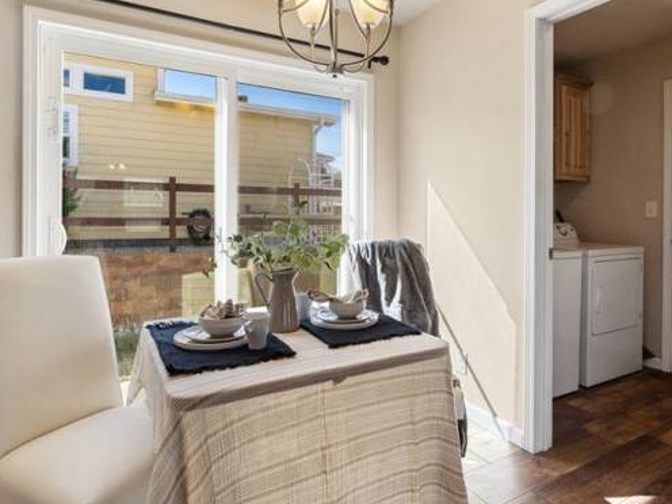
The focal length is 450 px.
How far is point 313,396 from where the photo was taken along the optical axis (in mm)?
1244

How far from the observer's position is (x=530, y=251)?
2.19 meters

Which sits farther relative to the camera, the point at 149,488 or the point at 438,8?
the point at 438,8

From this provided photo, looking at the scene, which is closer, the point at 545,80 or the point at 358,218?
the point at 545,80

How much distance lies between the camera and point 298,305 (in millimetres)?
1667

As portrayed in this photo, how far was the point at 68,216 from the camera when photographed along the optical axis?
228 centimetres

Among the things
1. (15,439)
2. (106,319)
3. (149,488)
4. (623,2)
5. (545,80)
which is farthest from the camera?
(623,2)

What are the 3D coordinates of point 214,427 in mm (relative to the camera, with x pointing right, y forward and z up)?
(-287, 1132, -415)

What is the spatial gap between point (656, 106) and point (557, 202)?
108 centimetres

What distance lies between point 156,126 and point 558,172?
9.61 feet

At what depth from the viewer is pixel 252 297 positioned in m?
2.56

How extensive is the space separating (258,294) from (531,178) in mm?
1465

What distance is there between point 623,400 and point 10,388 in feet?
10.4

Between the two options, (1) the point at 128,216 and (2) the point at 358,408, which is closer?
(2) the point at 358,408

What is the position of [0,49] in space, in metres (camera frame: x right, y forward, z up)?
(-1.52, 2.02, 0.93)

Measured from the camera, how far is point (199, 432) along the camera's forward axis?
1.12 m

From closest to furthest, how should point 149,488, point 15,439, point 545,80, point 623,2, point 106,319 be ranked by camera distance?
point 149,488 → point 15,439 → point 106,319 → point 545,80 → point 623,2

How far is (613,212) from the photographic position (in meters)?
3.58

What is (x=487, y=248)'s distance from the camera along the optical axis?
2.46 meters

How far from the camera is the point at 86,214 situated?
2313 millimetres

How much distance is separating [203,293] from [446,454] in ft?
5.54

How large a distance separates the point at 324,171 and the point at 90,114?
1.38 metres

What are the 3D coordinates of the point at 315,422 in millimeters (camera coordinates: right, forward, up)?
(-51, 1247, -448)
